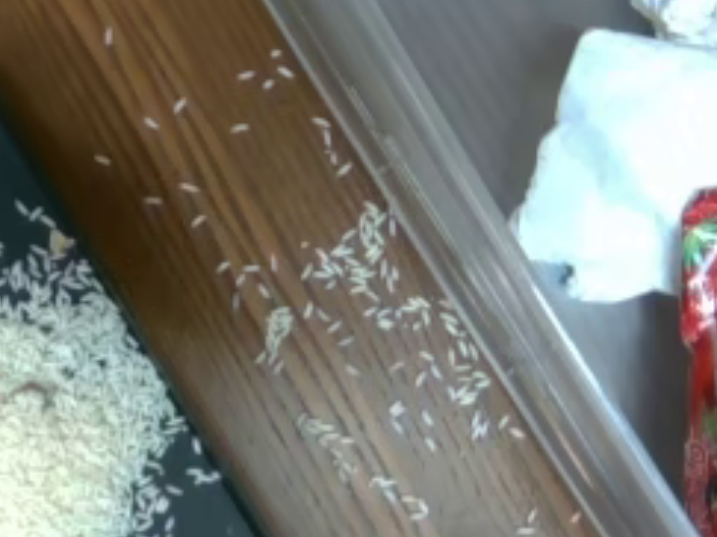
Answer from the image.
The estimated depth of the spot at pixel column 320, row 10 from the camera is 34.6 cm.
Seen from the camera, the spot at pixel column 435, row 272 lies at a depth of 35.8 cm.
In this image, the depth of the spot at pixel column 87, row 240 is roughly 33.9 cm.
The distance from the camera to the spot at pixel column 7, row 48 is 33.6 cm.
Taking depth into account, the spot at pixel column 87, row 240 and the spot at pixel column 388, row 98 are 11.7 cm apart.
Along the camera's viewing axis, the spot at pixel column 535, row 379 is 36.2 cm out.
